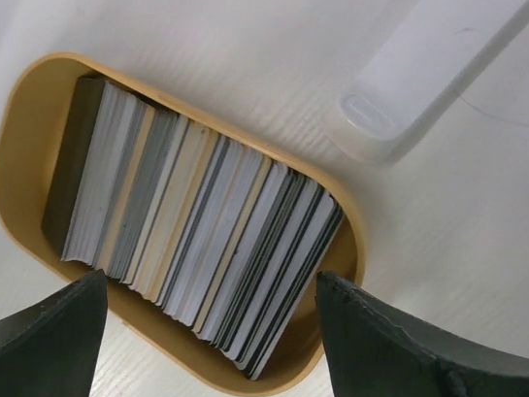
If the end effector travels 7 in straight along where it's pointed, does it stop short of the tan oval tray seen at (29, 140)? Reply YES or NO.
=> NO
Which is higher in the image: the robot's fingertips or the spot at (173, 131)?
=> The spot at (173, 131)
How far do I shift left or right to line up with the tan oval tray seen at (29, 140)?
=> Left: 0.098 m
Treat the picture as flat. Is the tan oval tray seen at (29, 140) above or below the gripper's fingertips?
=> Above
